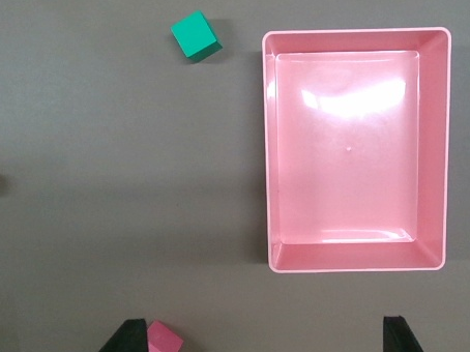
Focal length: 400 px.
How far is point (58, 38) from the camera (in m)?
0.612
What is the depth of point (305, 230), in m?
0.641
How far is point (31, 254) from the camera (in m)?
0.660
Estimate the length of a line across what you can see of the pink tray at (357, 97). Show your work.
Real size ≈ 32.4 cm
Edge pixels: (355, 30), (361, 269)
Apparent size = √((361 − 355)² + (269 − 30)²) = 239 px
